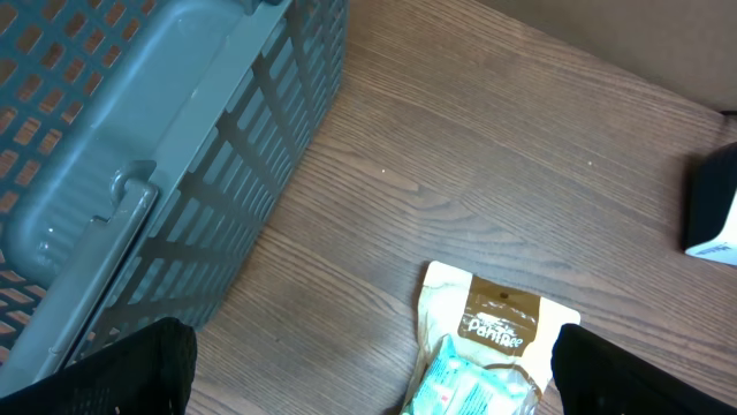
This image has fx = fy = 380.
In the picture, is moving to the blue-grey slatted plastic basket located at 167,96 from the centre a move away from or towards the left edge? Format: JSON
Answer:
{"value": "towards"}
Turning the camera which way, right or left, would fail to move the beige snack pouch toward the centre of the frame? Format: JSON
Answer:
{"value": "left"}
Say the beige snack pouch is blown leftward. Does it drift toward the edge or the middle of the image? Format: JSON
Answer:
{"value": "the middle"}
